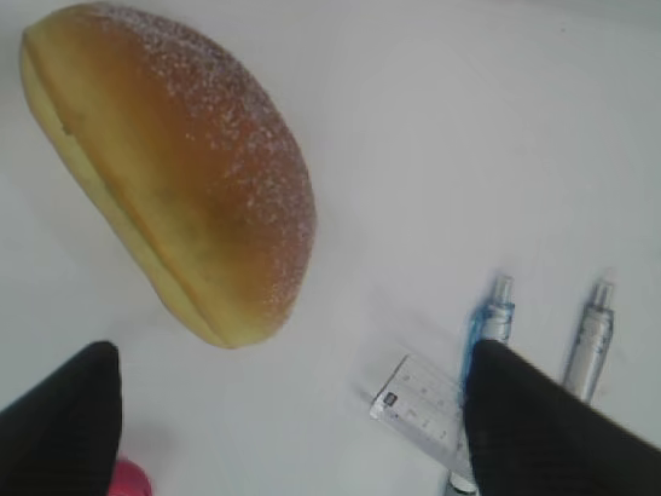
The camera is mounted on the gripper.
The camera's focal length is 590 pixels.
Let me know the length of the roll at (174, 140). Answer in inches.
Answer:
4.1 in, roughly.
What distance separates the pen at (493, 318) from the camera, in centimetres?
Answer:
Looks like 25.0 cm.
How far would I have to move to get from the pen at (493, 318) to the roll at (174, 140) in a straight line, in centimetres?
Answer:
I get 16.3 cm.
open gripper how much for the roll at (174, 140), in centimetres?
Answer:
5.6 cm
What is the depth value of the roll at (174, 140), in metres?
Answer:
It's about 0.153 m away.
